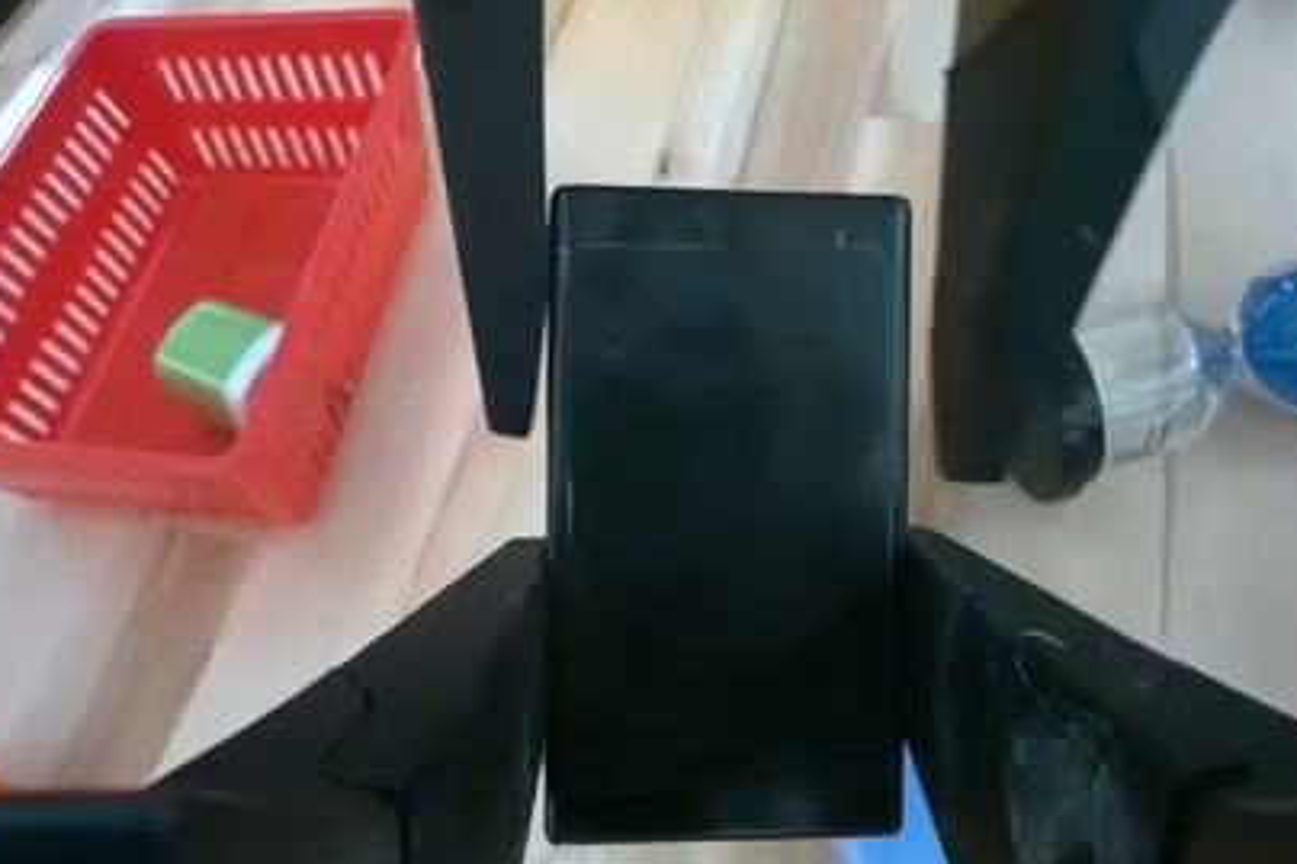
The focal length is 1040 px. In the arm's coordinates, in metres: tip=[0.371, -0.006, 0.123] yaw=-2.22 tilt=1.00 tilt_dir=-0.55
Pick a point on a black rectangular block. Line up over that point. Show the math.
Black rectangular block: pixel (723, 454)
Going straight down, the gripper lands at: (728, 583)
Gap right in the image ≈ 0.002 m
Gap up in the image ≈ 0.004 m
Image right, in the arm's axes = (cos(yaw), sin(yaw)) = (cos(-2.22), sin(-2.22)) = (-0.605, -0.797)
Image up, in the arm's axes = (-sin(yaw), cos(yaw)) = (0.797, -0.605)
Move = gap right * image right + gap up * image up = 0.002 * (-0.605, -0.797) + 0.004 * (0.797, -0.605) = (0.002, -0.004) m
New position = tip + move = (0.371, -0.006) + (0.002, -0.004) = (0.373, -0.010) m
Length of the move = sqrt(0.002^2 + (-0.004)^2) = 0.004 m
Already lined up (within 0.02 m)? 0.004 < 0.02, so yes
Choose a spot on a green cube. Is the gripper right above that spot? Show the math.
Green cube: pixel (216, 361)
Going straight down, the gripper lands at: (728, 583)
Gap right in the image ≈ -0.135 m
Gap up in the image ≈ 0.120 m
Image right, in the arm's axes = (cos(yaw), sin(yaw)) = (cos(-2.22), sin(-2.22)) = (-0.605, -0.797)
Image up, in the arm's axes = (-sin(yaw), cos(yaw)) = (0.797, -0.605)
Move = gap right * image right + gap up * image up = -0.135 * (-0.605, -0.797) + 0.120 * (0.797, -0.605) = (0.177, 0.035) m
New position = tip + move = (0.371, -0.006) + (0.177, 0.035) = (0.548, 0.029) m
Length of the move = sqrt(0.177^2 + 0.035^2) = 0.180 m
Lined up (within 0.02 m)? 0.180 >= 0.02, so no
